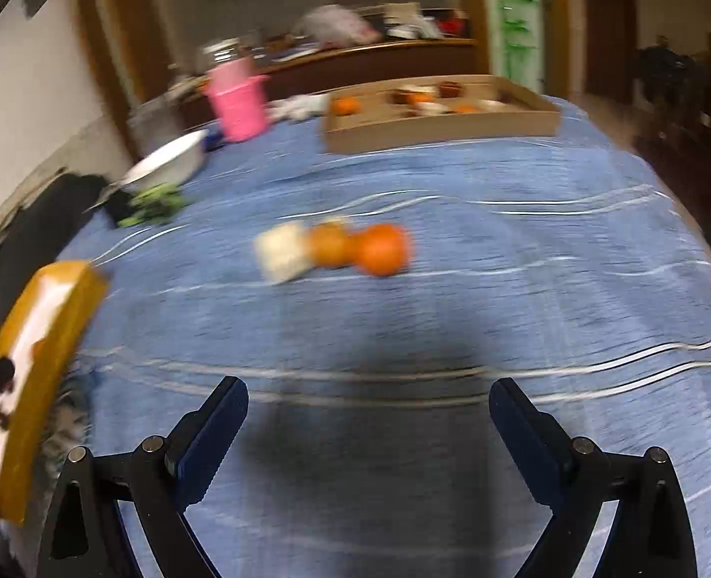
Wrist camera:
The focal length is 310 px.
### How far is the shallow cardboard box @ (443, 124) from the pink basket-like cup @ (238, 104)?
32.6 cm

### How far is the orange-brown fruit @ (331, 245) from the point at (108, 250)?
34.3 cm

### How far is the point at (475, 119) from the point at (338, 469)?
34.9 cm

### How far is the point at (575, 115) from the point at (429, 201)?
37.0 cm

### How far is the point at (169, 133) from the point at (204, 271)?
39.8 cm

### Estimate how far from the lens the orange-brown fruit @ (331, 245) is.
19.3 cm

